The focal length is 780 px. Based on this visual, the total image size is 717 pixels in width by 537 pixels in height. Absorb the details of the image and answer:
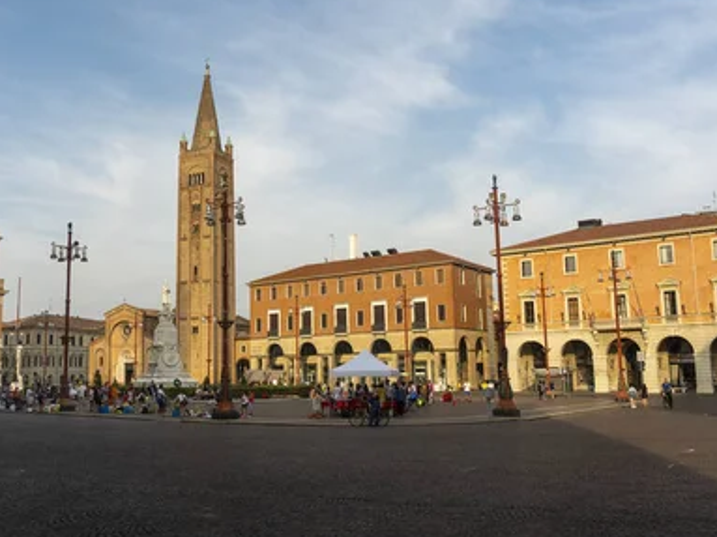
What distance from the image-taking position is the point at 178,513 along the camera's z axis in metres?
9.49

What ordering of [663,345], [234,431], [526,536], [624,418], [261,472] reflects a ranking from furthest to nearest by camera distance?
1. [663,345]
2. [624,418]
3. [234,431]
4. [261,472]
5. [526,536]

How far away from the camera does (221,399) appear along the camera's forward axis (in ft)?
100

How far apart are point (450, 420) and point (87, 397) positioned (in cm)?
3360

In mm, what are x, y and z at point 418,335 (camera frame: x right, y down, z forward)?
(5321, 6073, 70791)

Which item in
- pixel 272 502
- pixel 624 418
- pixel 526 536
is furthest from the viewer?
pixel 624 418

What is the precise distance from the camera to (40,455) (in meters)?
16.5

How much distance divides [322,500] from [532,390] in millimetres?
55196

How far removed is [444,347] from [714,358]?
21.0 m

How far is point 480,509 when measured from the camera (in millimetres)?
9815

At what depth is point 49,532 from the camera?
8.33 meters

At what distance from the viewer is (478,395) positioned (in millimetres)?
57327

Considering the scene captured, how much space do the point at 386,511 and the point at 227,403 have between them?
845 inches

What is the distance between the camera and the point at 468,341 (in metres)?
71.6

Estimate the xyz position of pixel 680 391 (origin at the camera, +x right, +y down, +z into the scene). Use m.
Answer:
(23.63, 9.09, 59.51)

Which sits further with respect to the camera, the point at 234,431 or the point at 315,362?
the point at 315,362

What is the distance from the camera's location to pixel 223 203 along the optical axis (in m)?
31.1

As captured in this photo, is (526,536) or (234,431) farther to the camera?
(234,431)

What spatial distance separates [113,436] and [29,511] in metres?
12.8

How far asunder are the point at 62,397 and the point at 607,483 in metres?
32.4

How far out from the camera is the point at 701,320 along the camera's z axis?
57.0m

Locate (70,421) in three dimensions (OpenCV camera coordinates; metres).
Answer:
(-11.38, 6.07, 30.02)

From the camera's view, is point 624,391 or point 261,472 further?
point 624,391
